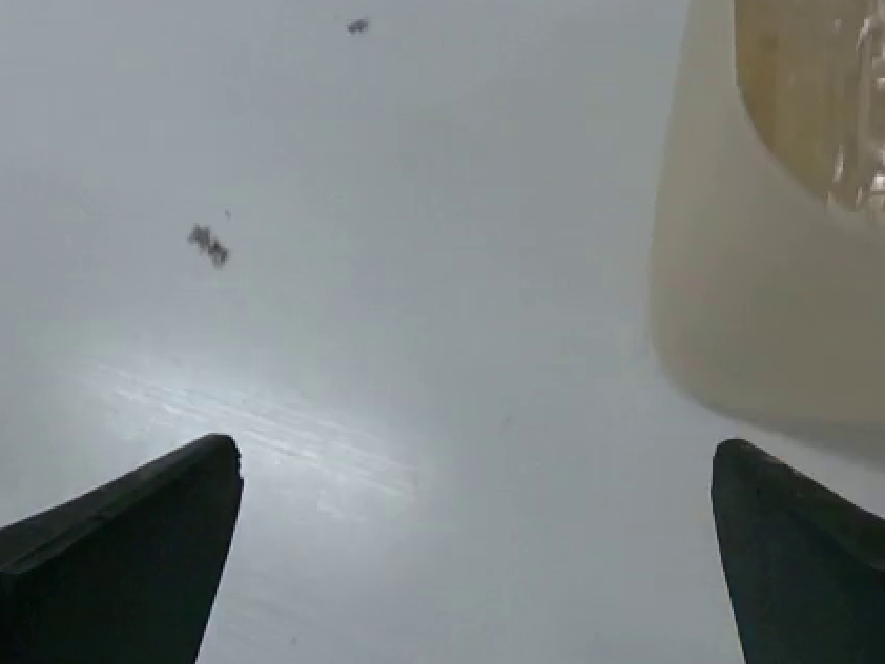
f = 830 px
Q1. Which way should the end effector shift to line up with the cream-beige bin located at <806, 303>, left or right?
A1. Right.

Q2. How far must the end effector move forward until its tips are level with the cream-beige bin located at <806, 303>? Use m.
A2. ~0.095m.

